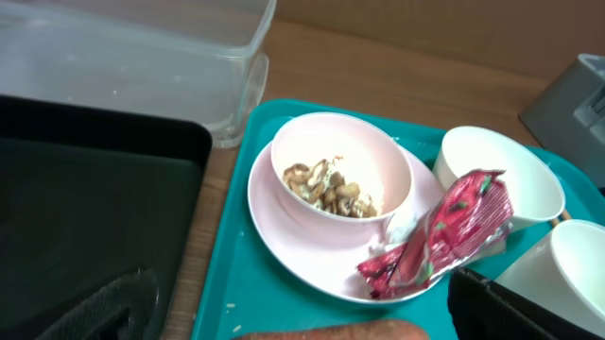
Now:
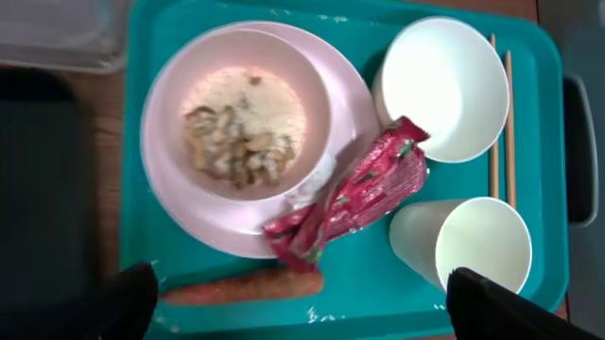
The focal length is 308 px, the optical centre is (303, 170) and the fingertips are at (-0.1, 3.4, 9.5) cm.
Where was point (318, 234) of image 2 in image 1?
[421, 262]
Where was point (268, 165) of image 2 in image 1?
[356, 212]
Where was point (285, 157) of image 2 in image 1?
[369, 210]
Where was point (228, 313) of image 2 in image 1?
out of view
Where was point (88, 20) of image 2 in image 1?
[224, 111]
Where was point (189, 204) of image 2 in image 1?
[281, 241]
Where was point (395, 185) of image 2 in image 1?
[488, 214]
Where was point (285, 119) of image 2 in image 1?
[366, 185]
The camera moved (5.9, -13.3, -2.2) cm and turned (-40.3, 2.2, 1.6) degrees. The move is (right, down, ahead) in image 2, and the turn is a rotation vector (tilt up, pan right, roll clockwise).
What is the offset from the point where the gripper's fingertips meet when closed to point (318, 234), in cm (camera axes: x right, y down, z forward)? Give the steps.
In image 1: (421, 262)
Lens distortion: small
With the camera's turn undone = (421, 262) rotated by (40.3, -2.2, -1.6) degrees = (412, 32)
Shift in y = 32 - 234 = -202 px
Pixels from centre = 32 - 170 = -138 px
Depth = (focal length * move down - pixels from centre * move ahead) / shift = (308 * (-13.3) - (-138) * (-2.2)) / (-202) = (-4096.4 - 303.6) / (-202) = -4400 / (-202) = 21.8 cm
Right of the camera = (x - centre x) * depth / focal length = (318 - 303) * 21.8 / 308 = 1.1 cm
Down from the camera = (y - centre y) * depth / focal length = (234 - 170) * 21.8 / 308 = 4.5 cm
Offset = (right, down, depth) - fingertips = (1.1, 4.5, 21.8) - (-0.1, 3.4, 9.5) = (1.2, 1.1, 12.3) cm
Would the fingertips close on that exact spot? no
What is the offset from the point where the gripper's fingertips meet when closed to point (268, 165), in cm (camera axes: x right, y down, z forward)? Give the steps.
In image 1: (356, 212)
Lens distortion: small
With the camera's turn undone = (356, 212) rotated by (40.3, -2.2, -1.6) degrees = (349, -28)
Shift in y = -28 - 165 = -193 px
Pixels from centre = -28 - 170 = -198 px
Depth = (focal length * move down - pixels from centre * move ahead) / shift = (308 * (-13.3) - (-198) * (-2.2)) / (-193) = (-4096.4 - 435.6) / (-193) = -4532 / (-193) = 23.5 cm
Right of the camera = (x - centre x) * depth / focal length = (268 - 303) * 23.5 / 308 = -2.7 cm
Down from the camera = (y - centre y) * depth / focal length = (165 - 170) * 23.5 / 308 = -0.4 cm
Offset = (right, down, depth) - fingertips = (-2.7, -0.4, 23.5) - (-0.1, 3.4, 9.5) = (-2.6, -3.8, 14.0) cm
Would the fingertips close on that exact spot? no
